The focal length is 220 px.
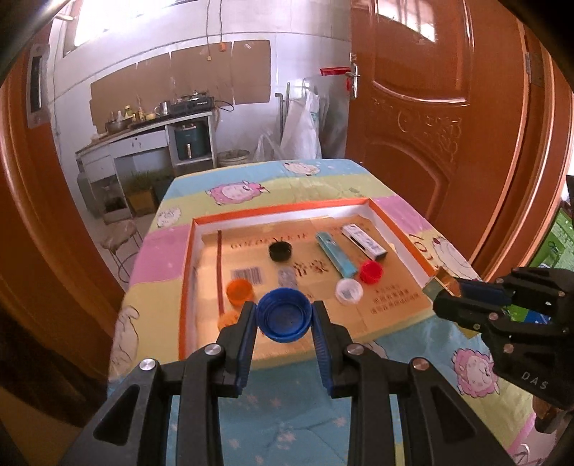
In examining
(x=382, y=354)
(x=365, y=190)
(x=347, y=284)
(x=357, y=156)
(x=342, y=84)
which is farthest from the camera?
(x=342, y=84)

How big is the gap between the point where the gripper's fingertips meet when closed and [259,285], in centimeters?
12.8

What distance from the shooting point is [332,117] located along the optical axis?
4.696 feet

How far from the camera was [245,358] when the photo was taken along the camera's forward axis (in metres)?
0.081

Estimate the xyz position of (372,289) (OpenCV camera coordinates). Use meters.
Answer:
(0.108, 0.048, 0.253)

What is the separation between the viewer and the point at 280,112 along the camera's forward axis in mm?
1767

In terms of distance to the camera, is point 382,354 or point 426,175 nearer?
point 382,354

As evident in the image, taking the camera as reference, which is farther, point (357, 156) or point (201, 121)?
point (201, 121)

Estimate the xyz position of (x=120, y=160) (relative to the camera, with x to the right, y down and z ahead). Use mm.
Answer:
(-1340, -731, 1310)

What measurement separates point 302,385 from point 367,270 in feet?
0.524

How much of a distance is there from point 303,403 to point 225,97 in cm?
215.0

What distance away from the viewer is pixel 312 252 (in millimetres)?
297

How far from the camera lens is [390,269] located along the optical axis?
27.7 cm

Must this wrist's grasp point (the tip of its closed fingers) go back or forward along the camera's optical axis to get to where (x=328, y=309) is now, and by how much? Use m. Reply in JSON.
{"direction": "forward", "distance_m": 0.104}

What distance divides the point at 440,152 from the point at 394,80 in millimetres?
346

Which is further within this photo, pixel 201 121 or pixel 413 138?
pixel 201 121

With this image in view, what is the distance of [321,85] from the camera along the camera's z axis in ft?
5.268

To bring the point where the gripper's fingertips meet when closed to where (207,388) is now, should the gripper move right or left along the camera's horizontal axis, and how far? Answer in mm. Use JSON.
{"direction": "left", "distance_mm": 25}

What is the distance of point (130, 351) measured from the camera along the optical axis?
0.593ft

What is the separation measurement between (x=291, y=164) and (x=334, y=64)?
6.363ft

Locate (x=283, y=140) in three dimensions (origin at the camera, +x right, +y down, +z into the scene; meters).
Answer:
(-0.010, -0.833, 1.519)

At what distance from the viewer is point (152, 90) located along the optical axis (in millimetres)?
1322

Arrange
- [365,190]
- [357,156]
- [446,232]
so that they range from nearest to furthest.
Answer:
1. [365,190]
2. [446,232]
3. [357,156]

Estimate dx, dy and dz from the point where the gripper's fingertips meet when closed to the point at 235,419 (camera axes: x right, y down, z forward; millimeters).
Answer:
(-42, 113, 16)

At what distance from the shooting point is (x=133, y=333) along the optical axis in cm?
19.7

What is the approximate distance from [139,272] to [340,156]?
5.075 ft

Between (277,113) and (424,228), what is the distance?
1.919 m
